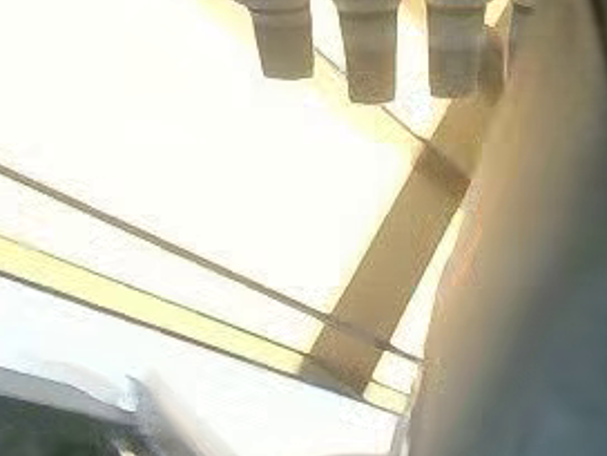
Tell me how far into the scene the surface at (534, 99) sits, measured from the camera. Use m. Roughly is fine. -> about 0.06 m
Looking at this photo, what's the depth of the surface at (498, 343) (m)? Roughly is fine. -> about 0.07 m
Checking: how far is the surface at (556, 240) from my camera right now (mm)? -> about 59 mm
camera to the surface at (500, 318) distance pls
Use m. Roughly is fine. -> about 0.07 m
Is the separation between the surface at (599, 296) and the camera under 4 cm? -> no
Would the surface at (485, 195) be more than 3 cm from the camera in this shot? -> yes
